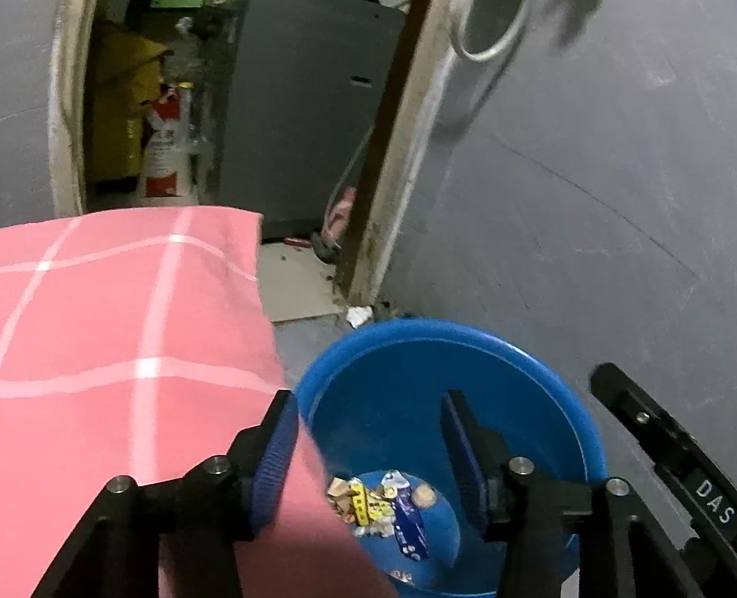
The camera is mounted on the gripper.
Depth check: which is nearer the camera, pixel <583, 301> or pixel <325, 319>?
pixel <583, 301>

Pixel <543, 148> or pixel <589, 508>: which one is farther away from the camera?
pixel <543, 148>

What's the depth of pixel <418, 45> in this frame in meters? Number only.
0.595

In this image, is pixel <95, 278> over 0.3m away from the camera?
no

What depth does the camera see pixel <289, 111> at in meters? Number only.
0.865

